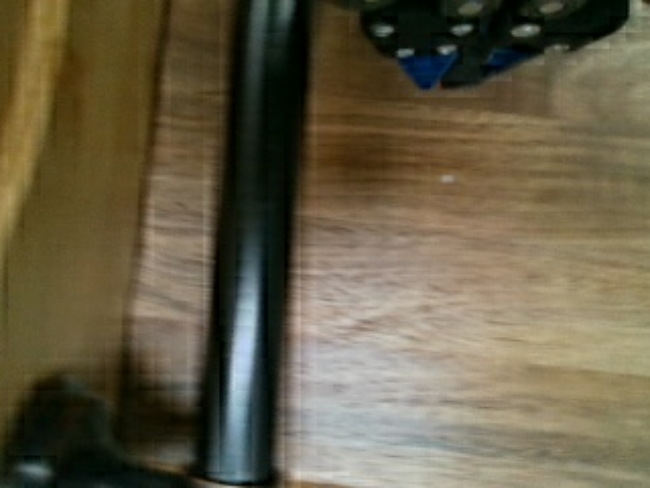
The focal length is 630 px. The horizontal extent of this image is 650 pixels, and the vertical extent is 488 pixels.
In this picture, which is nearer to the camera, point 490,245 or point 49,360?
point 49,360

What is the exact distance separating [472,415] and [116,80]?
0.522 ft

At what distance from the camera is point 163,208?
0.735 ft

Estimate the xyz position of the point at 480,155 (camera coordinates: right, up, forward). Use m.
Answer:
(0.055, 0.032, 0.224)

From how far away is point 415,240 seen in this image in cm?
22.2

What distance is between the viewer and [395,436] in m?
0.217

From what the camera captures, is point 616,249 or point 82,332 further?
point 616,249

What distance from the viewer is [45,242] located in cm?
15.0

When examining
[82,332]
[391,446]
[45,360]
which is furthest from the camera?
[391,446]

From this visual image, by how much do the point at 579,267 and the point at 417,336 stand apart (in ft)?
0.202

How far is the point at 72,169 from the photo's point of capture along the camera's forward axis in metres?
0.162

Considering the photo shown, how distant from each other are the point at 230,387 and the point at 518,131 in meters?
0.139

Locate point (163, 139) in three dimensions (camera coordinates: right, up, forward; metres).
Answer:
(-0.058, 0.038, 0.226)

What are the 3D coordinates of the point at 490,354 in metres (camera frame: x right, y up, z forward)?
(0.057, -0.038, 0.219)

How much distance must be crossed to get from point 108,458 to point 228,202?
0.068 meters

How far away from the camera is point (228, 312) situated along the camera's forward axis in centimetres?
15.1

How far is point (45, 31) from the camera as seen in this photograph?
14.1cm

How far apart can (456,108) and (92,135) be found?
0.408ft

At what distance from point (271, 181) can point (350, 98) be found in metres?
0.084

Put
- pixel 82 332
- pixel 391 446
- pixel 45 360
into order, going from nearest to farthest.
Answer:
pixel 45 360 < pixel 82 332 < pixel 391 446

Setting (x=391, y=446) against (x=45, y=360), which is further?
(x=391, y=446)

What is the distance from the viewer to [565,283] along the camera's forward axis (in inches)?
8.66

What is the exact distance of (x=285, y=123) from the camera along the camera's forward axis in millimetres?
155
